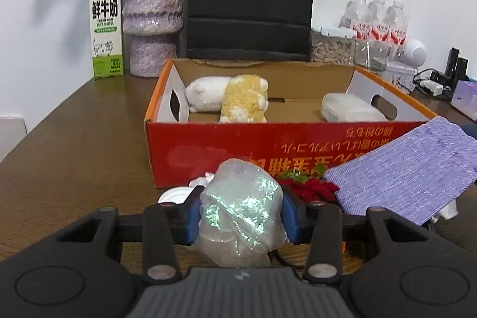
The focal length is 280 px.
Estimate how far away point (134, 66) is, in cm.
56.4
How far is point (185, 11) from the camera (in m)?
0.559
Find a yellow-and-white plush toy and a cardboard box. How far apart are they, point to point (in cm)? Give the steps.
Yellow-and-white plush toy: at (246, 92), depth: about 34.8 cm
Cardboard box: at (186, 145), depth: about 23.2 cm
Offset in the image plane: about 7.8 cm
Depth offset = 34.8 - 23.2 = 11.6 cm
Straight-line distance = sqrt(offset in the image plane^2 + depth offset^2) = sqrt(7.8^2 + 11.6^2) = 14.0 cm
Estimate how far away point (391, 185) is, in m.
0.211
